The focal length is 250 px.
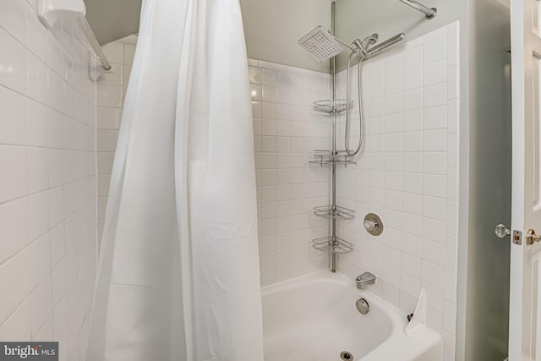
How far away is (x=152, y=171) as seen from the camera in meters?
0.64

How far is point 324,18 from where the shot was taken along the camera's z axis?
1.71 metres

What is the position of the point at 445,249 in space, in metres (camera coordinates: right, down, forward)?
(0.81, 0.32, 1.14)

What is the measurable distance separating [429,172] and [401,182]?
0.49ft

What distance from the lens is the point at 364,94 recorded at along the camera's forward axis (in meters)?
1.50

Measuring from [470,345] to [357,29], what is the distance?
5.87 ft

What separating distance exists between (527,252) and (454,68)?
31.9 inches

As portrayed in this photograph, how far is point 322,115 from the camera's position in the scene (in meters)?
1.70

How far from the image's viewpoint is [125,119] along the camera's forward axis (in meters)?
0.64

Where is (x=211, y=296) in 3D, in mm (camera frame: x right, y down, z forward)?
(-153, 302, 642)

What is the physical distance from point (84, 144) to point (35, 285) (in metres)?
0.62

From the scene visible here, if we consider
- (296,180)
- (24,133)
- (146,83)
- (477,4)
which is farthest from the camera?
(296,180)

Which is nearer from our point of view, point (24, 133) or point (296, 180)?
point (24, 133)

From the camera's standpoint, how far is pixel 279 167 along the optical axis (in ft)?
5.13

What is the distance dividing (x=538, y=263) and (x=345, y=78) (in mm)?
1368

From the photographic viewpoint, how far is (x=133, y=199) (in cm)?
62

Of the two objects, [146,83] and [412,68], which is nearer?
[146,83]

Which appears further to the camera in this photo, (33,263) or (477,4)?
(477,4)

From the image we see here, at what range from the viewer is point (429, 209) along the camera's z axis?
1187 mm

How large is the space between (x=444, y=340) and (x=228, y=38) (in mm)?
1533

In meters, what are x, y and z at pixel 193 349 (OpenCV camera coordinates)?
(-0.21, 0.45, 0.66)

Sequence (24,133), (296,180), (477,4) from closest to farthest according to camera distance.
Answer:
1. (24,133)
2. (477,4)
3. (296,180)

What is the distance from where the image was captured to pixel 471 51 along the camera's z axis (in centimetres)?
106
